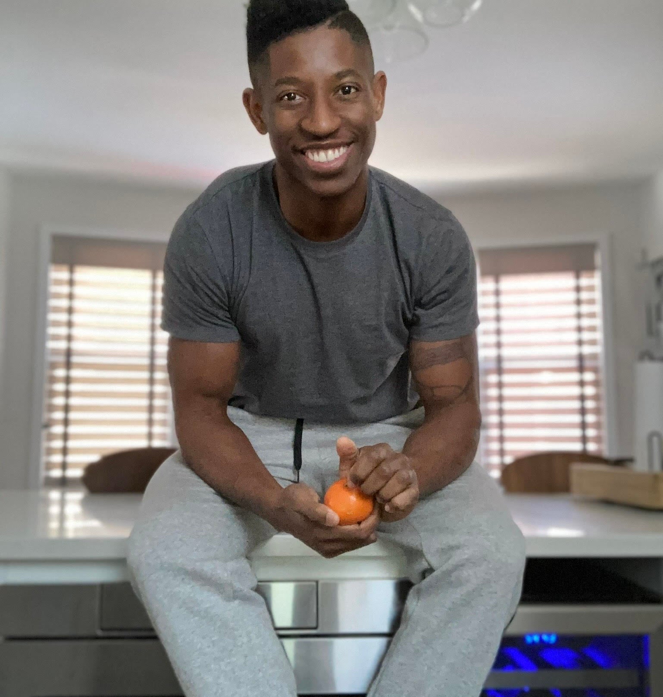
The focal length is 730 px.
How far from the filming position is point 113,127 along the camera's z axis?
3.34m

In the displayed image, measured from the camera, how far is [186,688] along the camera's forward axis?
748mm

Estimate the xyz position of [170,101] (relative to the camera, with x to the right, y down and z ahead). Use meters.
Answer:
(-0.68, -1.04, 3.07)

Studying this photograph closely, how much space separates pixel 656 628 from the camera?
1.00 m

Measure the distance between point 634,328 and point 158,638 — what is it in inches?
153

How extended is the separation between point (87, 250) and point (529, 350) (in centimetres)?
266

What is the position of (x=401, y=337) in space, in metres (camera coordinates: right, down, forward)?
(0.09, -0.01, 0.96)

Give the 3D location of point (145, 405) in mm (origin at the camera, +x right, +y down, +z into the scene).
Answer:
(-1076, 331, 4207)

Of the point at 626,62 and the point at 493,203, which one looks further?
the point at 493,203

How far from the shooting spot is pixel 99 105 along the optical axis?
10.2ft

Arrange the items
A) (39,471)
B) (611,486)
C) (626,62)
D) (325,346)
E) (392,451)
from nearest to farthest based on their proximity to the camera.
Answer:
(392,451) < (325,346) < (611,486) < (626,62) < (39,471)

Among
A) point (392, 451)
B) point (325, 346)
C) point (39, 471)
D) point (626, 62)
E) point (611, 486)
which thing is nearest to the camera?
point (392, 451)

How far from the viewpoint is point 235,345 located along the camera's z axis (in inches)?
36.9

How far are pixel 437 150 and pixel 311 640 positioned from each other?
3.09 meters

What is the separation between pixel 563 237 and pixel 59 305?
2.96 m

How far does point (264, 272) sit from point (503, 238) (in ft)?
12.2

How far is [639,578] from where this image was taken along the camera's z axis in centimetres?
107

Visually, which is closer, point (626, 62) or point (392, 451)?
point (392, 451)

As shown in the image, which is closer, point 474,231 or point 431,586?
point 431,586

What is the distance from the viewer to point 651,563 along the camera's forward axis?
104 centimetres

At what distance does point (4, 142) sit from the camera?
3.56 metres

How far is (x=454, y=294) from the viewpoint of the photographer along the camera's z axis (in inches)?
37.1

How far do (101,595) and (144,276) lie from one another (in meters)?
3.48
